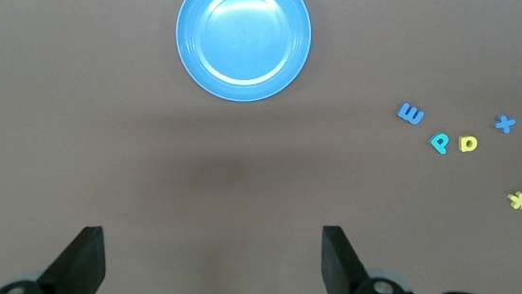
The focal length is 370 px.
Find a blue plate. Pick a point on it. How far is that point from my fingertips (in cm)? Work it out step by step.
Where the fingertips would meet: at (214, 234), depth ~ 16.4 cm
Blue plate: at (244, 24), depth ~ 55.1 cm
Forward = object depth - fingertip depth = 55.1 - 16.4 = 38.7 cm
Right of the fingertips ~ 2.1 cm
Down from the fingertips ~ -16.7 cm
Straight-line distance = sqrt(forward**2 + right**2 + down**2) = sqrt(38.7**2 + 2.1**2 + (-16.7)**2) = 42.2 cm
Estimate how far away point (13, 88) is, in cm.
58.3
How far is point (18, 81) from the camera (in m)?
0.580
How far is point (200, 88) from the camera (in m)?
0.576
